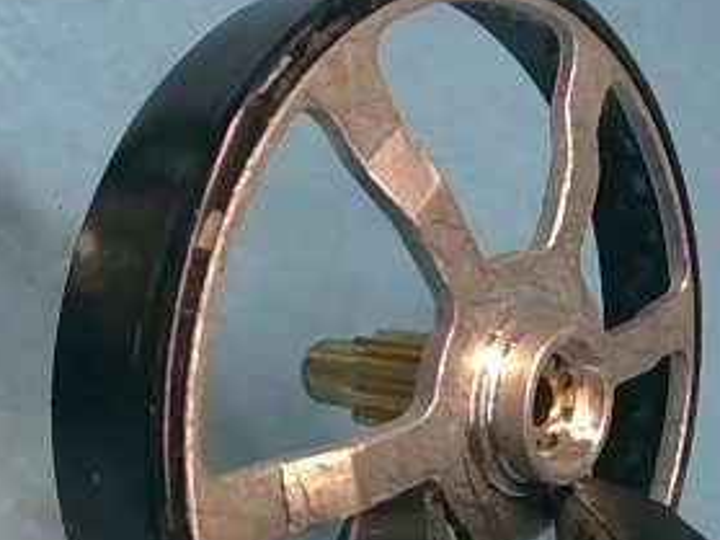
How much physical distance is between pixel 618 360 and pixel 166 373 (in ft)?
0.202

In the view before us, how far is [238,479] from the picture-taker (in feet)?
0.292

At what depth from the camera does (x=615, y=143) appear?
12.4 cm

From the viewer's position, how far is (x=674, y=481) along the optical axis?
5.08 inches

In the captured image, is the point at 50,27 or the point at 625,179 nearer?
the point at 625,179

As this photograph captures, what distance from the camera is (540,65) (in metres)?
0.118

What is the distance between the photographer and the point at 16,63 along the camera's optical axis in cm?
18.4

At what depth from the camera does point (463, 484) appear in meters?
0.101

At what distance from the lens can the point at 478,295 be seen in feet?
0.340

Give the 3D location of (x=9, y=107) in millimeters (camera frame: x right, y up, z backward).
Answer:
(-60, 28, -179)

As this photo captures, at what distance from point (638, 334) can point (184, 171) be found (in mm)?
64

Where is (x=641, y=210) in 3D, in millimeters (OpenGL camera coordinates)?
(35, 7, -128)

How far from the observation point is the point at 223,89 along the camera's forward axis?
3.50 inches

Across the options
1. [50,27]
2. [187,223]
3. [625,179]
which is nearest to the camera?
[187,223]

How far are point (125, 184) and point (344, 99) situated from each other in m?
0.021

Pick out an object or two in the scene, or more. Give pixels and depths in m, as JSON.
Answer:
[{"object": "spoked rotor", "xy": [393, 347], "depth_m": 0.112}]
